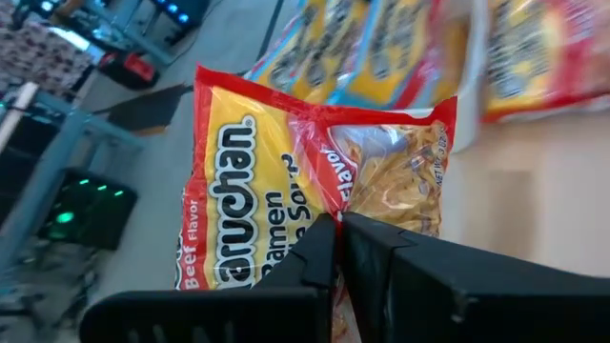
Q1. So how far is the red-banded Maruchan noodle packet at 285,163 from the spot at pixel 229,65? Give it in centimetres. No need to be exact. Just the number.
A1. 238

Q2. What depth does the camera see the spot at pixel 150,62 at? Give it in centimetres. No need to be exact. Just the number.
A2. 282

Q3. i need the depth for the spot at pixel 403,88
Give it in centimetres. No need to be exact. Just the number.
A3. 23

Q4. I'd like to know the distance between the spot at pixel 154,168 and the spot at pixel 403,88. Give it in centimetres. No need to be exact. Just the number.
A4. 240

Q5. distance from camera to the spot at pixel 229,65? Give it in centimetres. No need to be exact. Just the number.
A5. 228

Q6. How far does the red-banded Maruchan noodle packet at 285,163 lie from the point of view of this shot? Give it in centimetres. No need to be exact. Just the number.
A6. 12

Q7. If you stretched a string from the spot at pixel 444,143 straight to the spot at pixel 137,38, how long would it be? Give it in centimetres. No need to be exact. Just the number.
A7. 313

Q8. Say the depth of the spot at pixel 444,143. Give it in centimetres. No need to be exact. Just the number.
A8. 13

